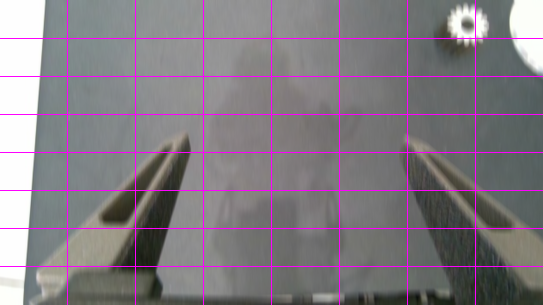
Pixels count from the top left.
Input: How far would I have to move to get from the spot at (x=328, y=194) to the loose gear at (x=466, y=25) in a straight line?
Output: About 233mm.
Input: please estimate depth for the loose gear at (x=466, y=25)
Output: About 293mm.
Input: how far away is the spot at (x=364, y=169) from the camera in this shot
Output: About 293mm.
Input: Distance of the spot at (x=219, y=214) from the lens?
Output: About 286mm.
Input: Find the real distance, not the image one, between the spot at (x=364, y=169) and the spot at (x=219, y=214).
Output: About 159mm.
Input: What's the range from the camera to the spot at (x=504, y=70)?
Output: About 309mm.
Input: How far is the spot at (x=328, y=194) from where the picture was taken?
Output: About 289mm.
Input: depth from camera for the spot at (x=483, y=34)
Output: About 314mm.
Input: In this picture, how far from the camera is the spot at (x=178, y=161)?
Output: About 106mm.
